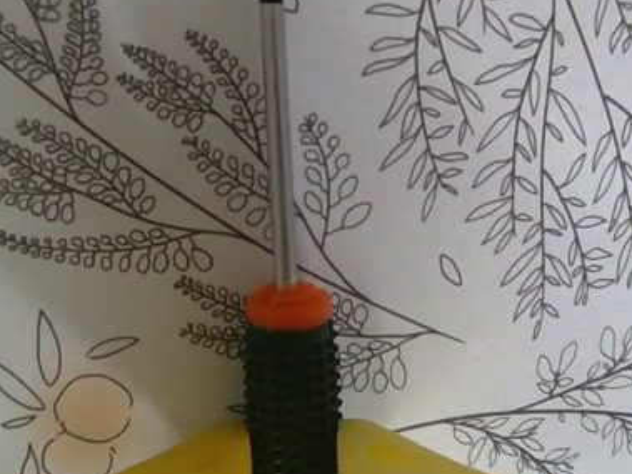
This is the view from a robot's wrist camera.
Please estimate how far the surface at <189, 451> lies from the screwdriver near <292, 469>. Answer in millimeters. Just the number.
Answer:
16
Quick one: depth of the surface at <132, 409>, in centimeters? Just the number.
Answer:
9.0
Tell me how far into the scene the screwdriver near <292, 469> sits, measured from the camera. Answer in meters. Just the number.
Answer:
0.089
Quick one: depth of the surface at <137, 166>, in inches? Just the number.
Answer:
3.2
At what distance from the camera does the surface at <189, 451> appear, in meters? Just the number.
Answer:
0.082
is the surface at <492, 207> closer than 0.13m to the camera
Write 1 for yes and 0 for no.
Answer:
1
